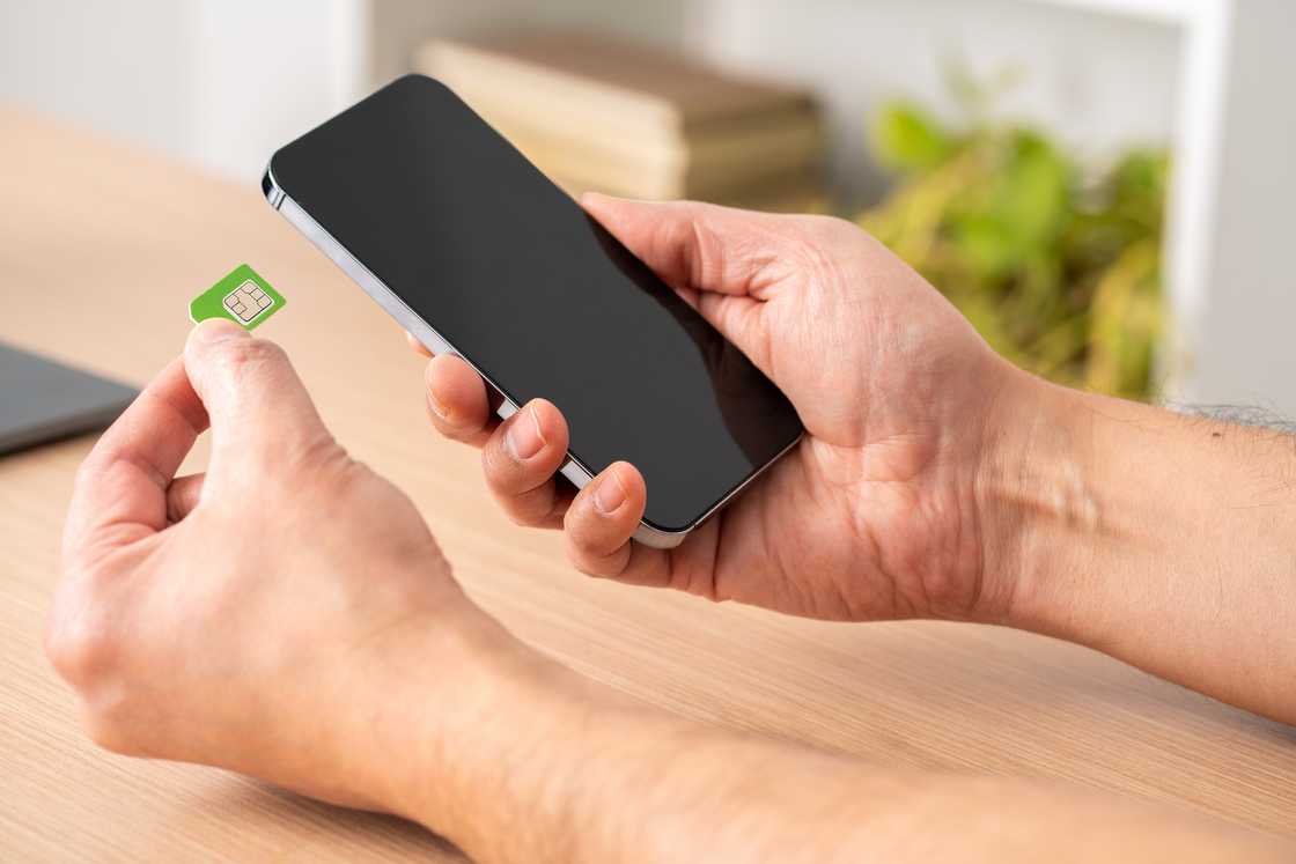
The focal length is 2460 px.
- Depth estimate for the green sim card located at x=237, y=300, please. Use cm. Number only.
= 52.6
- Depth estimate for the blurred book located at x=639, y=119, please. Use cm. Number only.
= 119.2
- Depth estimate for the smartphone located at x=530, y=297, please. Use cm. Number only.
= 57.5
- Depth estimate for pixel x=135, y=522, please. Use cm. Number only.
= 49.5
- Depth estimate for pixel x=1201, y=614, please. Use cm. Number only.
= 56.1
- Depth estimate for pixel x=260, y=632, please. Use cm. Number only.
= 47.0
